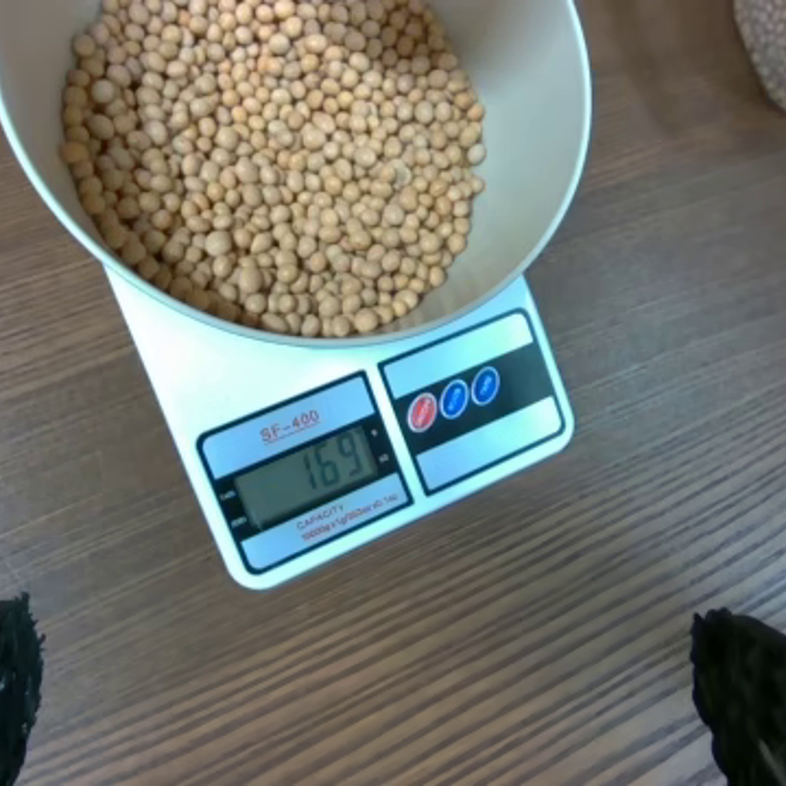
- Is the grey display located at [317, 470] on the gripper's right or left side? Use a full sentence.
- To line up with the grey display located at [317, 470], the gripper must shift left.
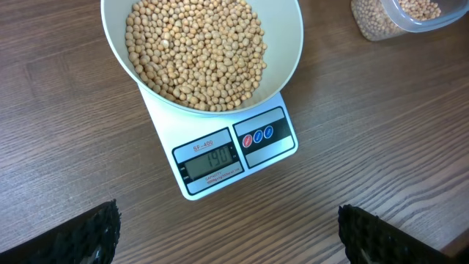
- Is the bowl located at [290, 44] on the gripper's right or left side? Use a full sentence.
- To line up with the bowl located at [290, 44], the gripper must shift right.
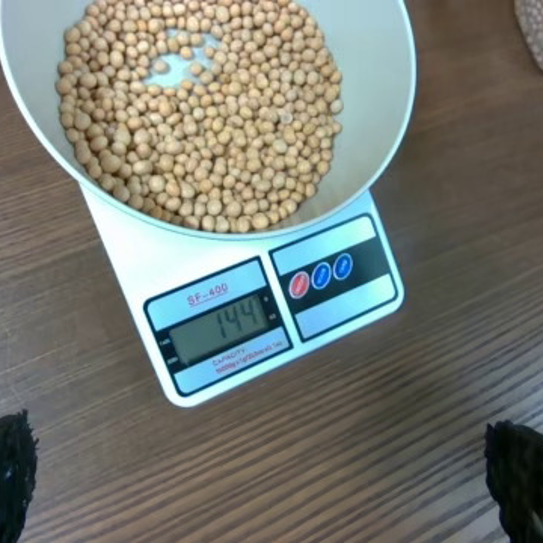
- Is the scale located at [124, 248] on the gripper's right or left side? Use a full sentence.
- To line up with the scale located at [124, 248], the gripper must shift left.
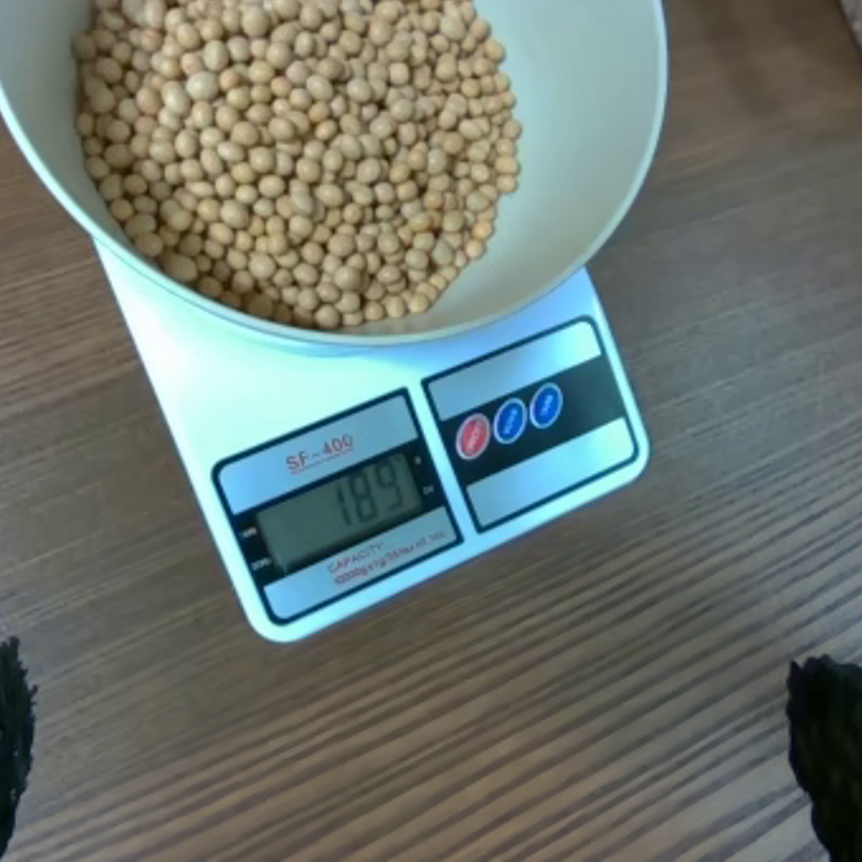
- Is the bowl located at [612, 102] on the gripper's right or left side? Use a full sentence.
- To line up with the bowl located at [612, 102], the gripper must shift right.
